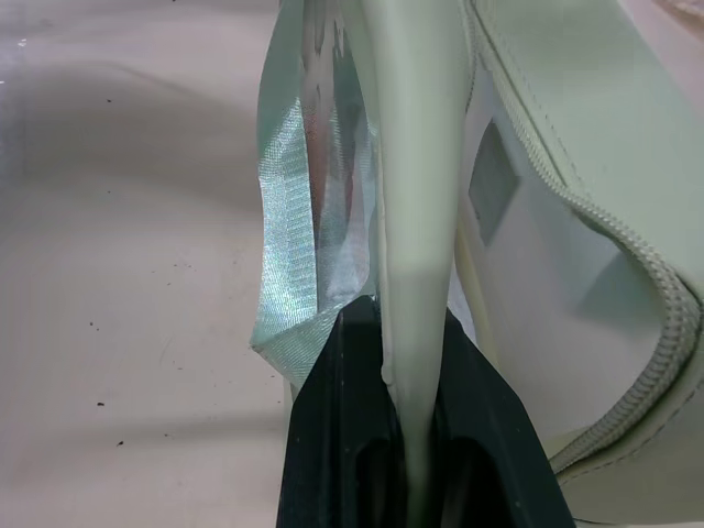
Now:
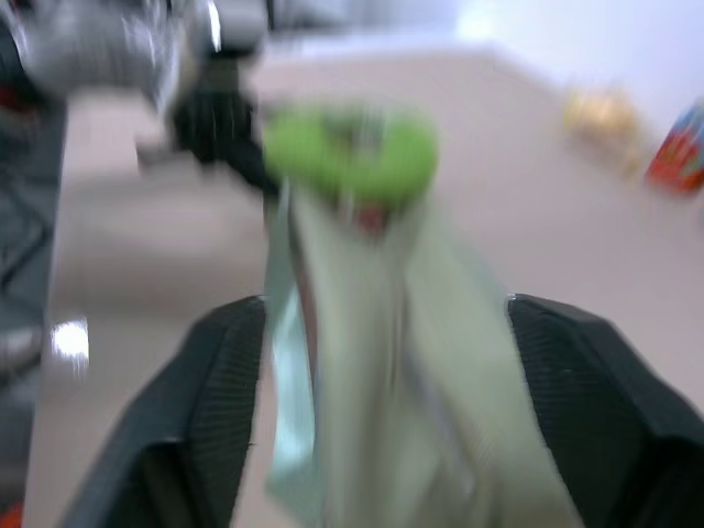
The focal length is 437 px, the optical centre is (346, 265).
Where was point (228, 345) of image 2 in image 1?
on the gripper
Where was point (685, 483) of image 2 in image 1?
on the gripper
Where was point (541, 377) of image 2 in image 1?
on the gripper
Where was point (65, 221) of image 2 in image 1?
out of view
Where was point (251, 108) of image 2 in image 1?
out of view
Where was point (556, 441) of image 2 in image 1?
on the gripper
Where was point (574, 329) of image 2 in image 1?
on the gripper
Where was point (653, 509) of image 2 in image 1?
on the gripper
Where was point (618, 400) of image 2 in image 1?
on the gripper
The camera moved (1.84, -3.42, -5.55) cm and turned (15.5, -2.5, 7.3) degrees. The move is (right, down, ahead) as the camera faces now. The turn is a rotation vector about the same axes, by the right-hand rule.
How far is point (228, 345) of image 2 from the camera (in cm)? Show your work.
Match in image 1: it moves with the camera, so can't triangulate
Estimated depth ≈ 7.6 cm
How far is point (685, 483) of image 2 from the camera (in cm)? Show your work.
Match in image 1: it moves with the camera, so can't triangulate
Estimated depth ≈ 6.2 cm
